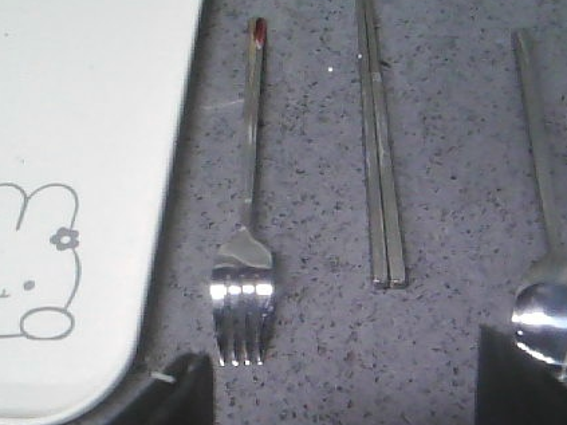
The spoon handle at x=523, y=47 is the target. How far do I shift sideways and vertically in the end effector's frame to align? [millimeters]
right: 91 and up: 33
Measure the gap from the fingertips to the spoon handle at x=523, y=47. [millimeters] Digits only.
270
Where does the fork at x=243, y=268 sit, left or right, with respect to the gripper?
left
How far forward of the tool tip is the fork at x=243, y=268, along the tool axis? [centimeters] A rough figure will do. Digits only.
15
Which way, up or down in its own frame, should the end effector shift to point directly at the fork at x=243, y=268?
down
